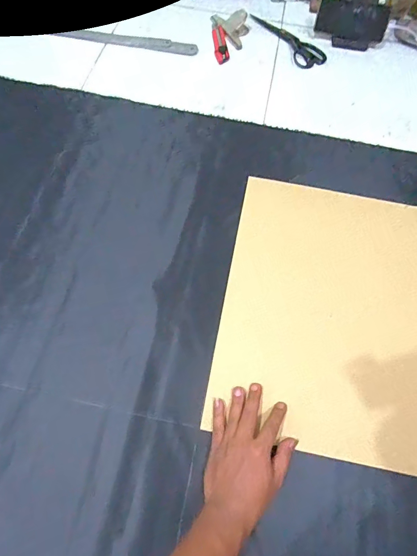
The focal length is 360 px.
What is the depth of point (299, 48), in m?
0.85
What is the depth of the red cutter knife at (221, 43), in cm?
84.7
